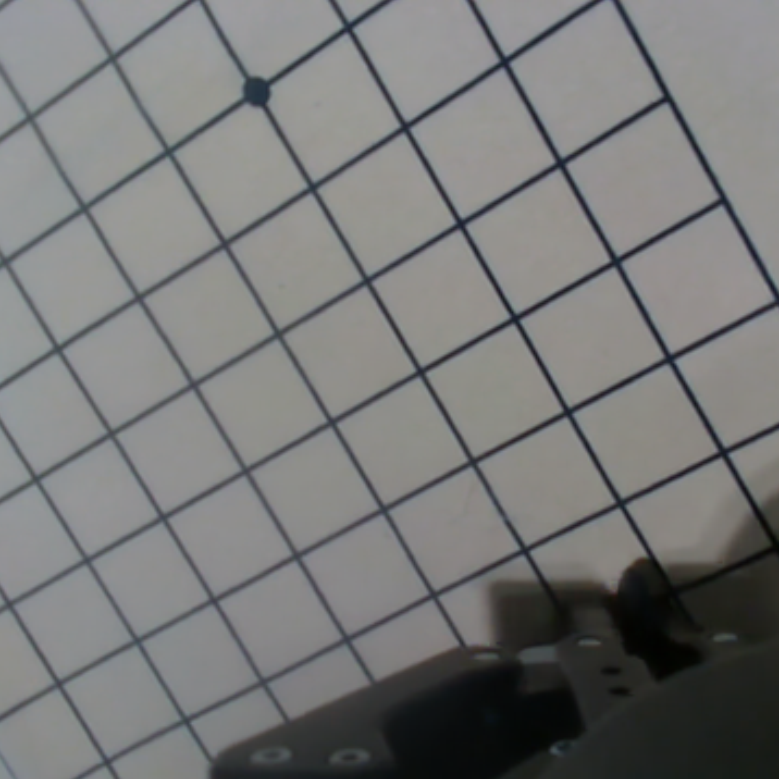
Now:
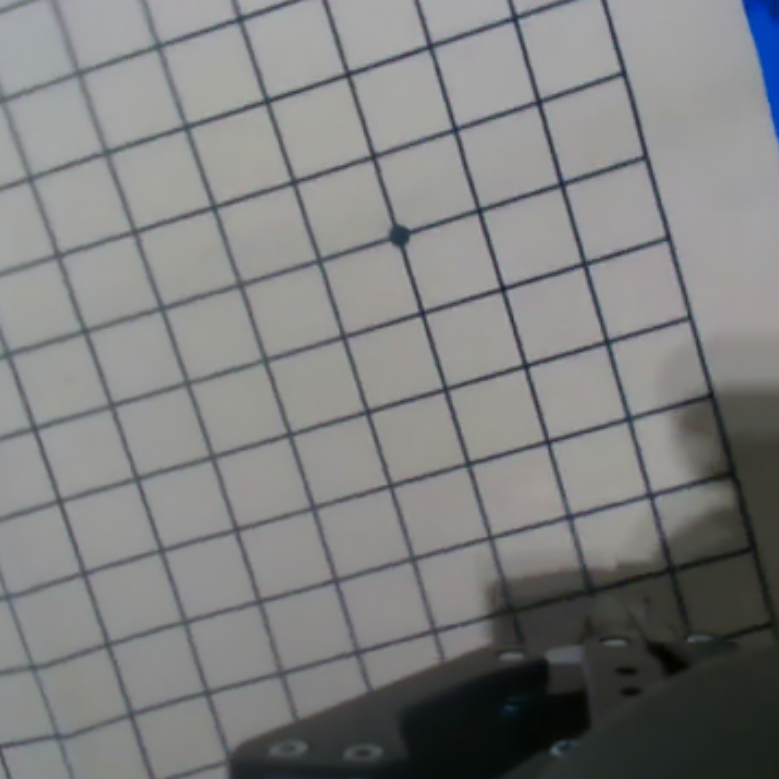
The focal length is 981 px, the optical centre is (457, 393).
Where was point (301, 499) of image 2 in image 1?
[229, 464]
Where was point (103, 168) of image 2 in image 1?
out of view
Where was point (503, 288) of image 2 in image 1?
[408, 127]
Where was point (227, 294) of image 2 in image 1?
[70, 225]
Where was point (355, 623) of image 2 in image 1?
[333, 606]
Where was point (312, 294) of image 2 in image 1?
[174, 199]
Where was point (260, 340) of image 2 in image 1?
[128, 274]
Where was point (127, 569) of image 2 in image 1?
[55, 589]
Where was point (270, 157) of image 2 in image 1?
[79, 35]
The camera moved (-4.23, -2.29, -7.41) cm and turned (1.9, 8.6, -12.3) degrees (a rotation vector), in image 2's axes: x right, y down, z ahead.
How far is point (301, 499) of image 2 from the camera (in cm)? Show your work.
Match in image 1: (229, 464)
Lens distortion: small
With the camera's turn undone = (229, 464) rotated by (-1.9, -8.6, 12.3) degrees = (53, 432)
Shift in x = 53 − 301 = -248 px
Pixels from centre = 53 − 457 = -404 px
Depth = (focal length × move right − pixels from centre × move ahead) / shift = (981 × (-4.23) − (-404) × (-7.41)) / (-248) = (-4149.63 − 2993.64) / (-248) = -7143.27 / (-248) = 28.8 cm
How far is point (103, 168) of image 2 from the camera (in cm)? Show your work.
Match in image 1: out of view, so can't triangulate
Estimated depth ≈ 27.8 cm
